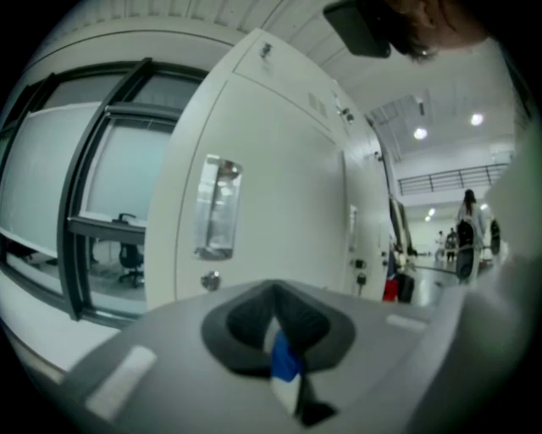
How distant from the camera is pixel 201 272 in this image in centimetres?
11.1

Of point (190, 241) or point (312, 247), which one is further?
point (312, 247)

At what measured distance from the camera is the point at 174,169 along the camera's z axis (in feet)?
0.337

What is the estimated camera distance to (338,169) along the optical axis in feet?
0.855

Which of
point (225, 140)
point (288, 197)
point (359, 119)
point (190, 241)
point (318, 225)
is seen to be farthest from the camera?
point (359, 119)

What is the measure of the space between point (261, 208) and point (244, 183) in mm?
36

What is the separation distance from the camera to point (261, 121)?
0.525 feet

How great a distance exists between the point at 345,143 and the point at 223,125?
0.339 meters

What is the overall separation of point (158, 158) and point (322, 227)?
1.016 meters

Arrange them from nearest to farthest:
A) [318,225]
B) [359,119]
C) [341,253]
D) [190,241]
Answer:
1. [190,241]
2. [318,225]
3. [341,253]
4. [359,119]

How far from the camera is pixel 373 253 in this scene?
0.375 meters

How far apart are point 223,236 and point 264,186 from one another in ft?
0.249

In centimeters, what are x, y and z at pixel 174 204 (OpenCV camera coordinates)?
(-9.1, -1.1, 10.2)

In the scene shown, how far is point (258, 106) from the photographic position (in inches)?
6.28

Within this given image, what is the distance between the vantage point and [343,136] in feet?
0.999

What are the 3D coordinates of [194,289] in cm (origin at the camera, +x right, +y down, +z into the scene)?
(-7.7, 7.2, 10.5)

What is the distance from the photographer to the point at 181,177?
10.6 centimetres

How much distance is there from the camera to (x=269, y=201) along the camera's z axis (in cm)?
15.9

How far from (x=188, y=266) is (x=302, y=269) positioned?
152 mm

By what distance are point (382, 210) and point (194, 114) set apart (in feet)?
2.314

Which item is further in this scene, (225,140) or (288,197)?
(288,197)

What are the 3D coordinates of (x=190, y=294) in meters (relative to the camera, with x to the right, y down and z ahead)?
(-0.081, 0.077, 0.102)

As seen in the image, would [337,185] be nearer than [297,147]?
No
